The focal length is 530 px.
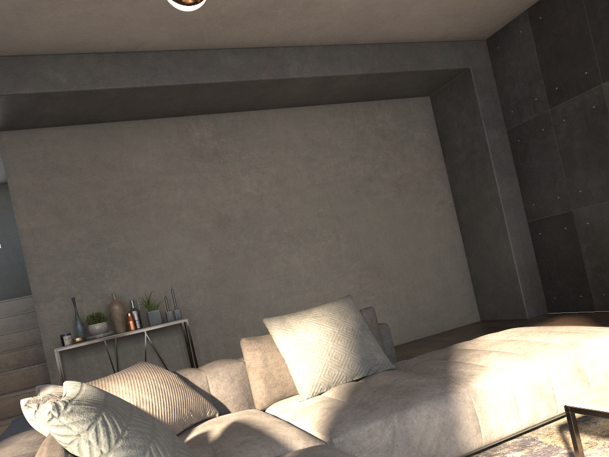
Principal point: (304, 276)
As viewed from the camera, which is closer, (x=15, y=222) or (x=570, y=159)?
(x=570, y=159)

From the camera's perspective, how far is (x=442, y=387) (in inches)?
85.9

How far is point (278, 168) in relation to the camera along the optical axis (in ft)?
18.0

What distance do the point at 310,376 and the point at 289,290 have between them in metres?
2.94

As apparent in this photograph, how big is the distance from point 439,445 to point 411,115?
4901mm

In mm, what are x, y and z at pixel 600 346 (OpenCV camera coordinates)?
(1380, 326, 2449)

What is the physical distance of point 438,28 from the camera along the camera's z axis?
5168 mm

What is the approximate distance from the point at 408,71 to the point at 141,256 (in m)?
3.22

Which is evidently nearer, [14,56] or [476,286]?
[14,56]

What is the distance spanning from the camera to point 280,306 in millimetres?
5349

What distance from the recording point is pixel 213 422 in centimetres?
234

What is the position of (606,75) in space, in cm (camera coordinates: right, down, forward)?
(264, -176, 459)

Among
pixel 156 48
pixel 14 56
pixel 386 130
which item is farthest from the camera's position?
pixel 386 130

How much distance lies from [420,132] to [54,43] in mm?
3951

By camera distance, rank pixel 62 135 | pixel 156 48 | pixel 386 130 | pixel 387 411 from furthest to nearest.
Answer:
pixel 386 130
pixel 62 135
pixel 156 48
pixel 387 411

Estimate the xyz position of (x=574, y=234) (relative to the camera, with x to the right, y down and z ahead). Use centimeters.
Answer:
(267, -42, 520)

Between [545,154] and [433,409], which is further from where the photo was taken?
[545,154]

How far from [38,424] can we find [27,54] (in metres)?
3.42

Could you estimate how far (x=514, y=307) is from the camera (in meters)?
5.72

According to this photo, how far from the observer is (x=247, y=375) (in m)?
2.69

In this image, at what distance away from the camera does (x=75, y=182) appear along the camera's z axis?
4.74 meters

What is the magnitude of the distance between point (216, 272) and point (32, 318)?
2.07 m

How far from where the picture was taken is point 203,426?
2.30 m
